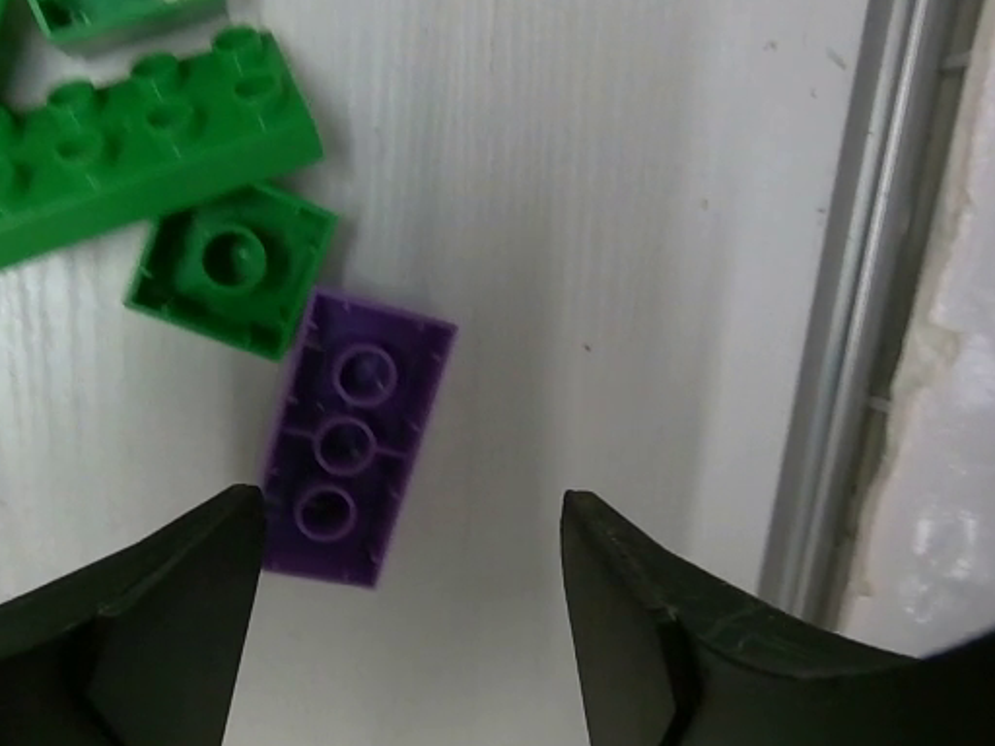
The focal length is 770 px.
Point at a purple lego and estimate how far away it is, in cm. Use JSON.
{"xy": [366, 370], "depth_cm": 16.0}
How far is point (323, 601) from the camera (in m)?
0.197
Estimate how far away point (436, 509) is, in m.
0.196
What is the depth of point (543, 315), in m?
0.186
